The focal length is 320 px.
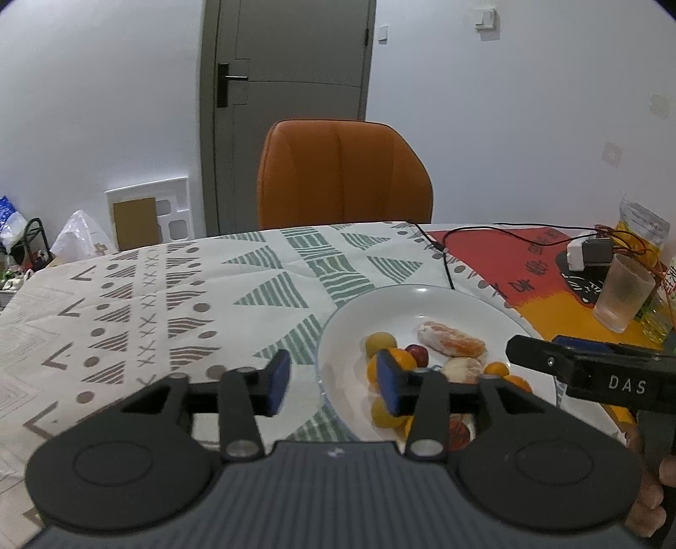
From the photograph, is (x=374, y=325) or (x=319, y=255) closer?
(x=374, y=325)

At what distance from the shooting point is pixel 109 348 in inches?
9.54

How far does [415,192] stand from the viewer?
0.774 meters

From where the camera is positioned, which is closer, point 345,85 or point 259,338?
point 259,338

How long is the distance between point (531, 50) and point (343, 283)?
35.85 inches

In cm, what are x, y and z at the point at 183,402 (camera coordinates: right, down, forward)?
(-4.3, 3.4, 7.8)

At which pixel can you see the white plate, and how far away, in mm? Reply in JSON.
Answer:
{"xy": [422, 295], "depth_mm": 303}

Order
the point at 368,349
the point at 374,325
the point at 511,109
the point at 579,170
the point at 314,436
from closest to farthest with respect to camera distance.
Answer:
the point at 314,436 → the point at 368,349 → the point at 374,325 → the point at 579,170 → the point at 511,109

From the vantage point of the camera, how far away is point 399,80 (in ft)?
4.019

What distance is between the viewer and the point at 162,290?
326 mm

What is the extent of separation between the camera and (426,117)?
112.9 centimetres

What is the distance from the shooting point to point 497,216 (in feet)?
3.046

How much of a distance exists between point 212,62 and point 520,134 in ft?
4.370

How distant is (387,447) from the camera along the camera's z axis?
0.059m

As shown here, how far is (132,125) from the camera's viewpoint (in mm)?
1136

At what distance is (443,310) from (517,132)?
31.67 inches

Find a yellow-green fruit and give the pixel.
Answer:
[380,342]

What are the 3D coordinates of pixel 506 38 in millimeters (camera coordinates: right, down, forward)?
(536, -766, 648)

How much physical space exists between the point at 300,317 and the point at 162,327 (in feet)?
0.465
